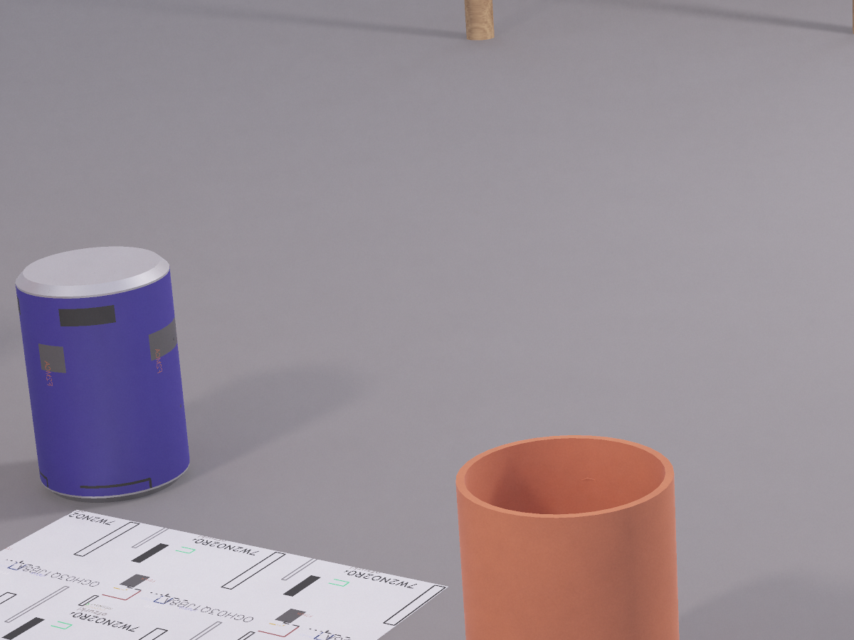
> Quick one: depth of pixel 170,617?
91.3 centimeters.
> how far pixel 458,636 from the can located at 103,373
23.9 centimeters.
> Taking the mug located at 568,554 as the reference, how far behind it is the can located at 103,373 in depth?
28.4 centimeters.
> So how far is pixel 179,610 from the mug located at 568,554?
24.5 centimeters.
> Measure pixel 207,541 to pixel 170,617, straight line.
7.9 centimeters.
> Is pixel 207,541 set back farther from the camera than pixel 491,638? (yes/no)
Yes.
